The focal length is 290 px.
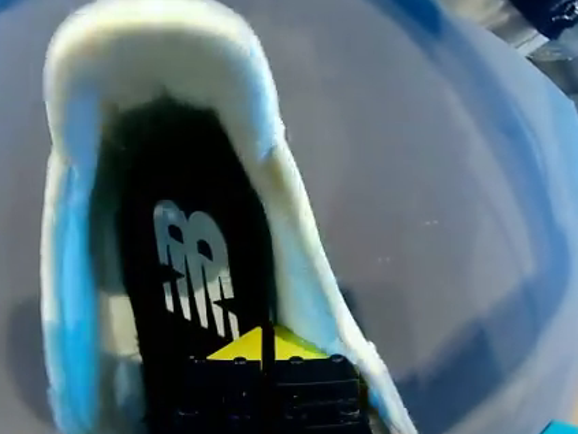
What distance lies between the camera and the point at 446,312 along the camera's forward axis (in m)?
0.187

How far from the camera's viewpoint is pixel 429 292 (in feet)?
0.603

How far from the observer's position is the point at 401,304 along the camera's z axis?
176 mm

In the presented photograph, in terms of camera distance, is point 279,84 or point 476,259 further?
point 476,259

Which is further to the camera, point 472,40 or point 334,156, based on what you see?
point 472,40

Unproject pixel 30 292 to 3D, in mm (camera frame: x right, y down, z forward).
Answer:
(-152, 45, 115)

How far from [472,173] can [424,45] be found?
0.430ft

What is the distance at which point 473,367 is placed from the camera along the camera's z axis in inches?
7.49

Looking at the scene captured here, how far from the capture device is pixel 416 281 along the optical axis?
0.182m

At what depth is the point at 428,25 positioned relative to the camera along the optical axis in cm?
23.5

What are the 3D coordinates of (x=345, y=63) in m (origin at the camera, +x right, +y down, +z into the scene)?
(0.043, -0.114, 0.192)

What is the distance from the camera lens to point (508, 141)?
9.58 inches

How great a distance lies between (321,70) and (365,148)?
6.4 cm

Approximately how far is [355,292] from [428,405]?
12.6cm

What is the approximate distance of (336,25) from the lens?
0.649 feet

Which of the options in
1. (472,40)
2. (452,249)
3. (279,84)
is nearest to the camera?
(279,84)

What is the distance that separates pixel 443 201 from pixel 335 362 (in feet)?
0.561
